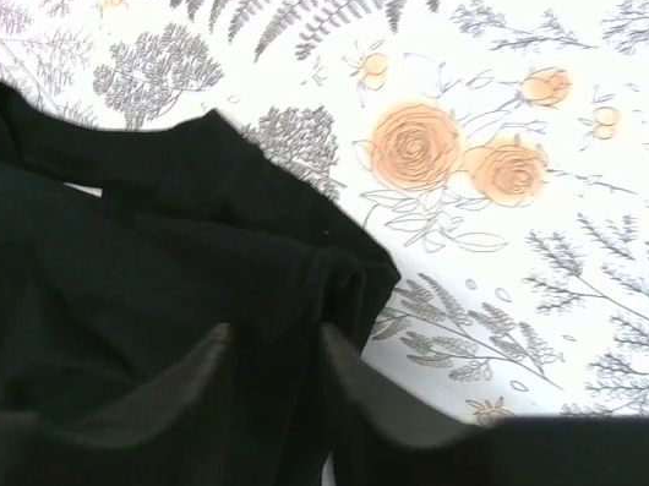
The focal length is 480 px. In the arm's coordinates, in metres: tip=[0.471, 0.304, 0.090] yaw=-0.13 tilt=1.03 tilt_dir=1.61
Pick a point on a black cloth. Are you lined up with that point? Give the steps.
Black cloth: at (43, 298)
Spot straight below the gripper: (311, 336)
Gap right in the image ~ -0.137 m
Gap up in the image ~ 0.018 m
Image right, in the arm's axes = (cos(yaw), sin(yaw)) = (cos(-0.13), sin(-0.13)) = (0.992, -0.130)
Image up, in the arm's axes = (-sin(yaw), cos(yaw)) = (0.130, 0.992)
Move = gap right * image right + gap up * image up = -0.137 * (0.992, -0.130) + 0.018 * (0.130, 0.992) = (-0.134, 0.036) m
New position = tip + move = (0.471, 0.304) + (-0.134, 0.036) = (0.337, 0.340) m
Length of the move = sqrt((-0.134)**2 + 0.036**2) = 0.139 m
Lined up (within 0.02 m)? 0.139 >= 0.02, so no
